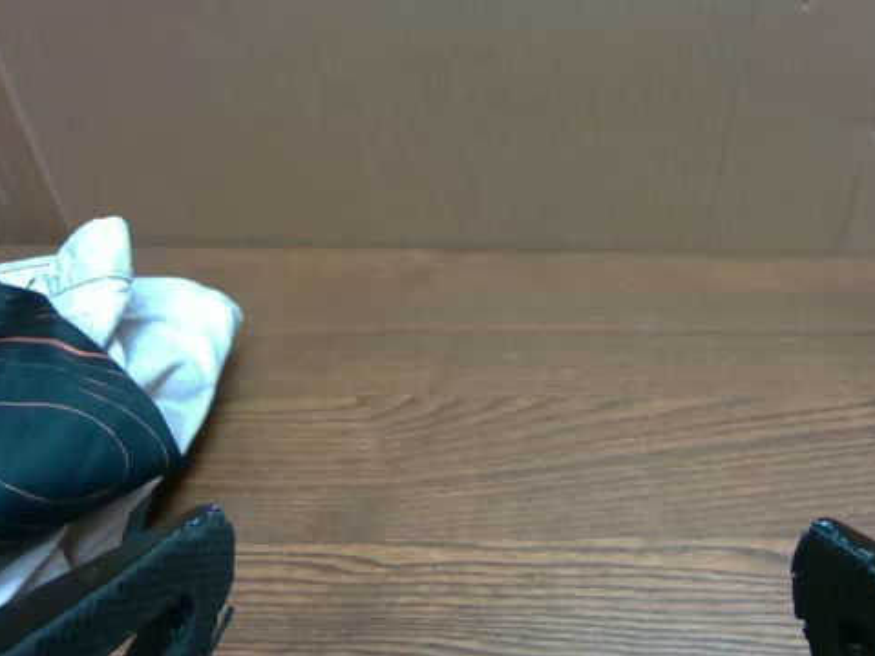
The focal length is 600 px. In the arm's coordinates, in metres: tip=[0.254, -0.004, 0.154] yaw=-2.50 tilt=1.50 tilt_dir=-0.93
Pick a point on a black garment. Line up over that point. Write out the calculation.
Black garment: pixel (52, 437)
Spot straight below the gripper: below the picture
Offset right in the picture: about -0.162 m
Offset up in the picture: about 0.094 m
Picture right, in the arm's axes = (cos(yaw), sin(yaw)) = (cos(-2.50), sin(-2.50)) = (-0.801, -0.598)
Picture up, in the arm's axes = (-sin(yaw), cos(yaw)) = (0.598, -0.801)
Move = offset right * picture right + offset up * picture up = -0.162 * (-0.801, -0.598) + 0.094 * (0.598, -0.801) = (0.186, 0.022) m
Target = tip + move = (0.254, -0.004) + (0.186, 0.022) = (0.440, 0.018) m
Distance to move = sqrt(0.186^2 + 0.022^2) = 0.187 m
Lined up already (within 0.02 m)? 0.187 >= 0.02, so no
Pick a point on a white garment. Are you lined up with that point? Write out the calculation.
White garment: pixel (161, 322)
Spot straight below the gripper: below the picture
Offset right in the picture: about -0.213 m
Offset up in the picture: about 0.245 m
Picture right, in the arm's axes = (cos(yaw), sin(yaw)) = (cos(-2.50), sin(-2.50)) = (-0.801, -0.598)
Picture up, in the arm's axes = (-sin(yaw), cos(yaw)) = (0.598, -0.801)
Move = offset right * picture right + offset up * picture up = -0.213 * (-0.801, -0.598) + 0.245 * (0.598, -0.801) = (0.317, -0.069) m
Target = tip + move = (0.254, -0.004) + (0.317, -0.069) = (0.571, -0.073) m
Distance to move = sqrt(0.317^2 + (-0.069)^2) = 0.324 m
Lined up (within 0.02 m)? 0.324 >= 0.02, so no
